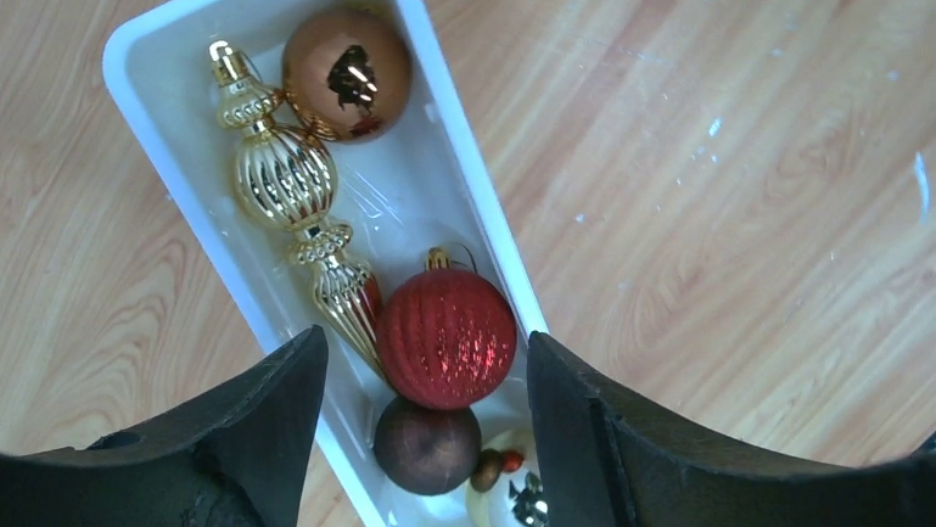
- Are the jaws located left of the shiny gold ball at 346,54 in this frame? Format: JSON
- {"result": false}
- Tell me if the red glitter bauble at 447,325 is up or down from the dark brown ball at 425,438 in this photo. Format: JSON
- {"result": "up"}
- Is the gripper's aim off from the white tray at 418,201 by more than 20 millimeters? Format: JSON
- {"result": true}
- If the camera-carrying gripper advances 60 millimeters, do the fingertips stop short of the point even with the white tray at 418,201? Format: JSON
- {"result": true}
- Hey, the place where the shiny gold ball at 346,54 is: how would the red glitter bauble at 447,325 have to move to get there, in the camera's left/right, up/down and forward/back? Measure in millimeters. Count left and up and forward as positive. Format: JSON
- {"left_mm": 35, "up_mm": 94, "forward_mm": -23}
